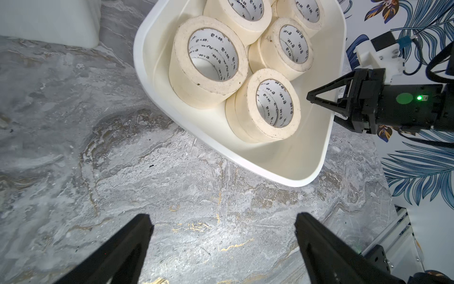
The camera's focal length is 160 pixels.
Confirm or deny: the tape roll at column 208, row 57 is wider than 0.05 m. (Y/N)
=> Y
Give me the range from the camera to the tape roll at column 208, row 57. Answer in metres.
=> 0.268 m
